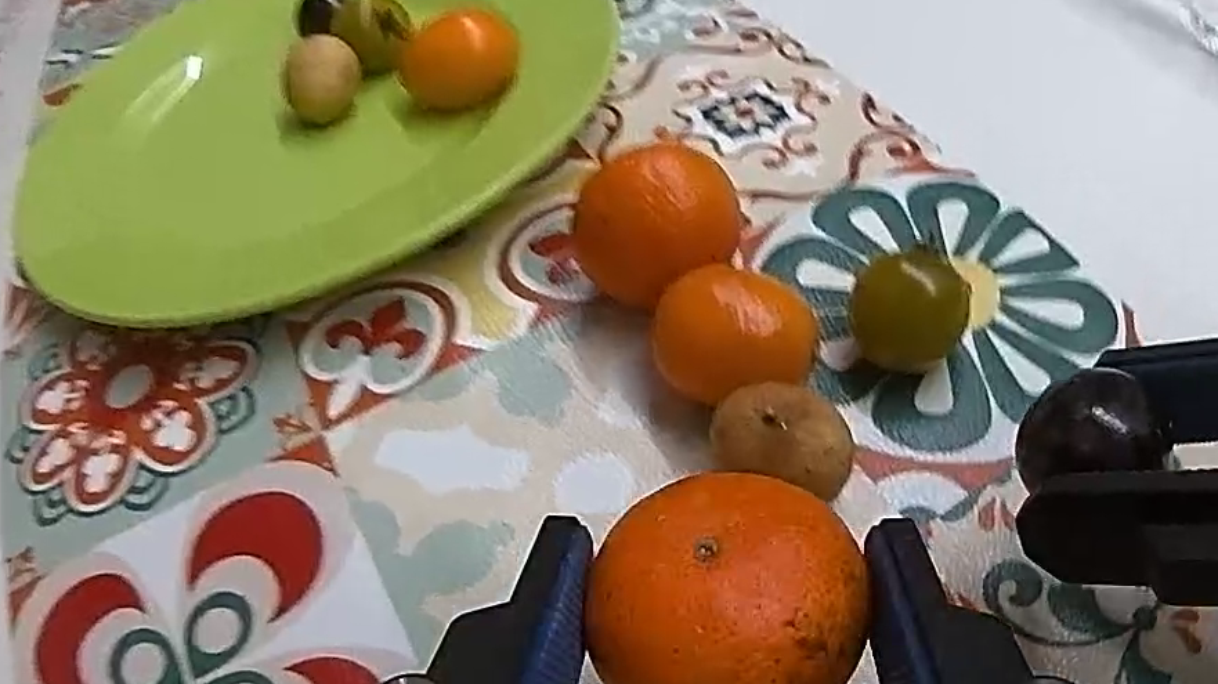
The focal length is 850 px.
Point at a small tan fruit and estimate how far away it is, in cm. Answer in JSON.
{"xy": [783, 440], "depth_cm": 15.6}
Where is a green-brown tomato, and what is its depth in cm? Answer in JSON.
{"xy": [911, 308], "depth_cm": 18.3}
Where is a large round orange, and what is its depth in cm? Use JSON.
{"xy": [727, 610], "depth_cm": 10.5}
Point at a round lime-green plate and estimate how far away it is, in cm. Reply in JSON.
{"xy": [185, 202], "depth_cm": 23.0}
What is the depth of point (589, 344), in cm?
20.1
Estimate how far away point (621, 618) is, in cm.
10.9
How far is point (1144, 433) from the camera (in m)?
0.13
